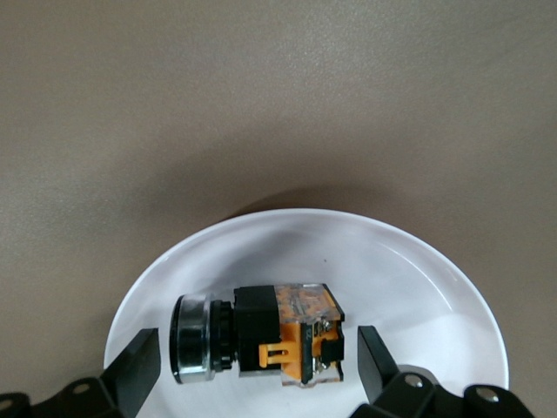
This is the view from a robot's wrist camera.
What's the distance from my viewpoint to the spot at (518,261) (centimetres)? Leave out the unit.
15.8
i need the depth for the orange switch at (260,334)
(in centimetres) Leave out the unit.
13.1
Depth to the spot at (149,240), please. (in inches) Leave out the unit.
6.4
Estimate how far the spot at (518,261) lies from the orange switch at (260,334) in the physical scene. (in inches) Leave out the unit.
5.0
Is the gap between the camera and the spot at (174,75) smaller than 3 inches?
No
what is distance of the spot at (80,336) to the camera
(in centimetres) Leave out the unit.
17.8
